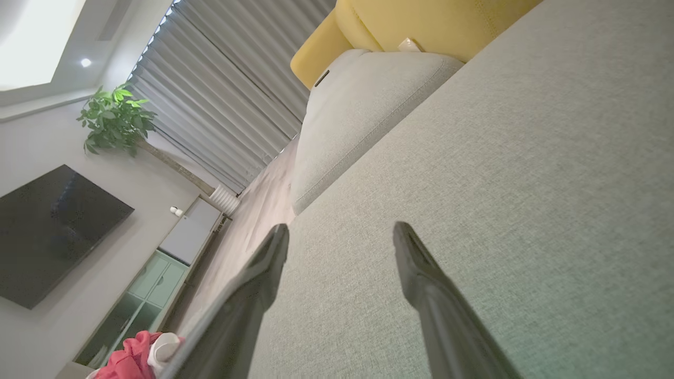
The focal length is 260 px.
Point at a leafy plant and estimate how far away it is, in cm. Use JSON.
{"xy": [113, 118], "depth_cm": 276.5}
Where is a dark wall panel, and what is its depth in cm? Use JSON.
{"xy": [52, 226], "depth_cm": 197.9}
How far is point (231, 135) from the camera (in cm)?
383.5
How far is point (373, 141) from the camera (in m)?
0.622
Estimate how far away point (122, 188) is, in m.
2.788
